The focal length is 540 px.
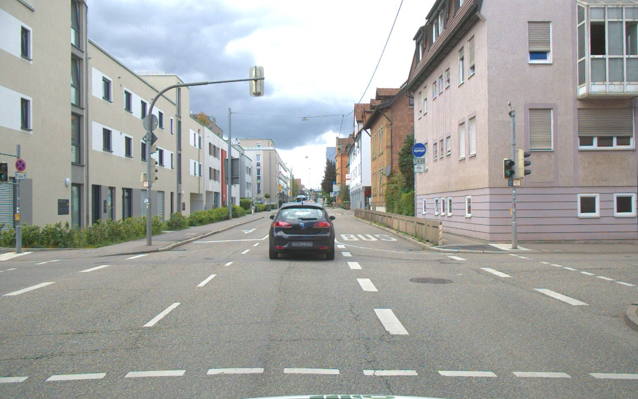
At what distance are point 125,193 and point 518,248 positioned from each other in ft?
86.3

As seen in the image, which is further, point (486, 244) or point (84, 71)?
point (84, 71)

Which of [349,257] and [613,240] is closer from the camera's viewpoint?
[349,257]

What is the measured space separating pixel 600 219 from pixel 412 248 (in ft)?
21.2

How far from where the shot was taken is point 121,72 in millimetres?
33760

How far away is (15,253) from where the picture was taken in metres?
17.8

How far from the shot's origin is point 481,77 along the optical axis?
62.5ft

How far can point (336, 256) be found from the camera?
1399 cm

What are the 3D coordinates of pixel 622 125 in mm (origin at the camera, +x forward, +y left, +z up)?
(18381, -10234, 2297)

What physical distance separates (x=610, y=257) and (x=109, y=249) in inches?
597

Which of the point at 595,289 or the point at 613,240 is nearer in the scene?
the point at 595,289

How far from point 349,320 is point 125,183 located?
30.4 meters

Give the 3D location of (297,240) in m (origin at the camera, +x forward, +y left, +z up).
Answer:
(13.05, 0.64, -1.03)

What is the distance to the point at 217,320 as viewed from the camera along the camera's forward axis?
23.1ft

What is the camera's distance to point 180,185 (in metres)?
48.9

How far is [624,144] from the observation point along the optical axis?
63.3 feet

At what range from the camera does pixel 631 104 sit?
18.4 meters

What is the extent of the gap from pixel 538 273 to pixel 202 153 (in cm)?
5113

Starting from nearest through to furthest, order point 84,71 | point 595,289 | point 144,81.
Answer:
1. point 595,289
2. point 84,71
3. point 144,81

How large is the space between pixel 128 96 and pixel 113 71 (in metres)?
3.30

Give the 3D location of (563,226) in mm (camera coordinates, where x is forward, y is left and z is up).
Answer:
(18304, -8173, -989)

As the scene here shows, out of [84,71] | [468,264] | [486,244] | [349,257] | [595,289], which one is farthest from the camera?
[84,71]

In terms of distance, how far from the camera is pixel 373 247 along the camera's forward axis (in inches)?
723
